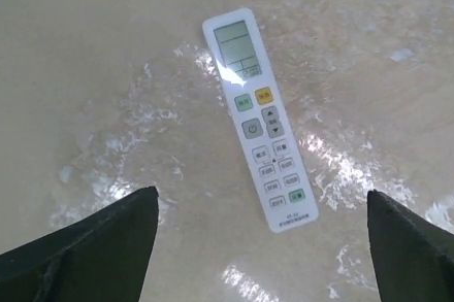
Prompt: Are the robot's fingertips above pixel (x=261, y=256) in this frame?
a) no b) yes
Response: b)

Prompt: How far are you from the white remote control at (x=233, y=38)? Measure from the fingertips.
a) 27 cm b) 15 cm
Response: b)

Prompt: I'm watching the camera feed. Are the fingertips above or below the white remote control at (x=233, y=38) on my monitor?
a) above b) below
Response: b)

